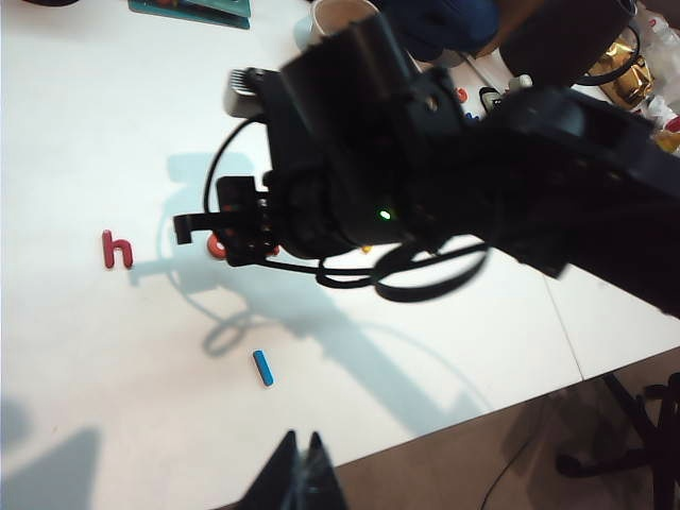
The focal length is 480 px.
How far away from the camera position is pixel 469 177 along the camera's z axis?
0.626ft

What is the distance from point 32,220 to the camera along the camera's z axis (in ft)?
1.24

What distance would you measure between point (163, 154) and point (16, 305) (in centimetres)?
17.7

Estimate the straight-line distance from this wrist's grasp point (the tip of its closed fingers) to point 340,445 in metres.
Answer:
0.36

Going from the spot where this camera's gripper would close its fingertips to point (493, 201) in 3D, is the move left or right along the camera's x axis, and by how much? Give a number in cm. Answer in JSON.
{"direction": "right", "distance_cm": 6.5}

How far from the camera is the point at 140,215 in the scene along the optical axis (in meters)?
0.42

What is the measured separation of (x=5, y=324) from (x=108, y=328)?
0.07m

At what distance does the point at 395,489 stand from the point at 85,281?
0.97 meters

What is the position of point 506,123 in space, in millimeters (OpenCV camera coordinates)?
(60, -50, 184)

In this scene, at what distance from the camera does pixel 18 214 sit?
37.6cm

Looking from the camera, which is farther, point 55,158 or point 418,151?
point 55,158

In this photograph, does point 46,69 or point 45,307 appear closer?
point 45,307

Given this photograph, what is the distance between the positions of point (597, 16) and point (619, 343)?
0.46 m

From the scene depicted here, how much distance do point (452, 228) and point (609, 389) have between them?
1.67 meters

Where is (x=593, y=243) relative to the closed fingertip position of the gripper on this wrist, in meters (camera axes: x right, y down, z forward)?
(0.100, -0.043, 0.085)

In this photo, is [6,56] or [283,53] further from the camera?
[283,53]

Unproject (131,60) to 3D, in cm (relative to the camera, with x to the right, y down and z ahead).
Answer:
(-21.2, -19.1, 47.2)

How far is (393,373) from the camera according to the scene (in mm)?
482

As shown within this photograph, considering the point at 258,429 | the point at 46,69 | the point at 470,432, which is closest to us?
the point at 258,429

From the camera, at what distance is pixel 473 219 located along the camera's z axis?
0.20 meters

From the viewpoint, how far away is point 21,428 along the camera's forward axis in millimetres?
328

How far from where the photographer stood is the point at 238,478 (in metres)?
0.38

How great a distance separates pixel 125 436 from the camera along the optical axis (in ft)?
1.17

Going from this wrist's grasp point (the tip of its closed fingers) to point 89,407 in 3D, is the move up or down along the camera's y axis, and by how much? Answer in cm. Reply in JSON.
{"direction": "down", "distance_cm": 7.2}

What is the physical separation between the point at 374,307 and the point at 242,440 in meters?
0.18

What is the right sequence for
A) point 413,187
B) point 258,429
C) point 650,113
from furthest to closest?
point 650,113
point 258,429
point 413,187

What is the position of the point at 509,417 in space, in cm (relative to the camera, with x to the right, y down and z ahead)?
(45.3, 45.4, 136.9)
